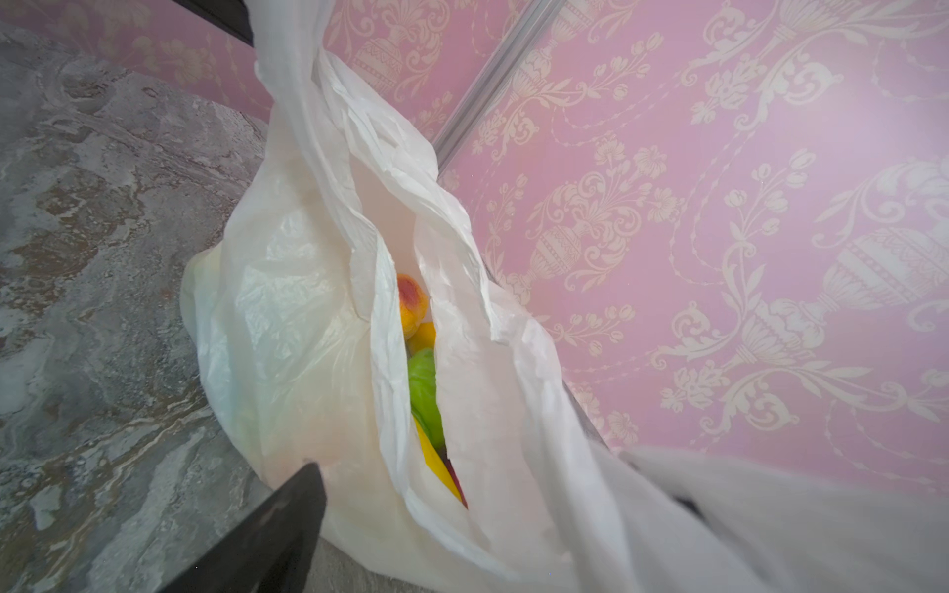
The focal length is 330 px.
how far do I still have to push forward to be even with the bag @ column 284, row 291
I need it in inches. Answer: 4 inches.
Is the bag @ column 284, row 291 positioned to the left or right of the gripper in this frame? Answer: Left.
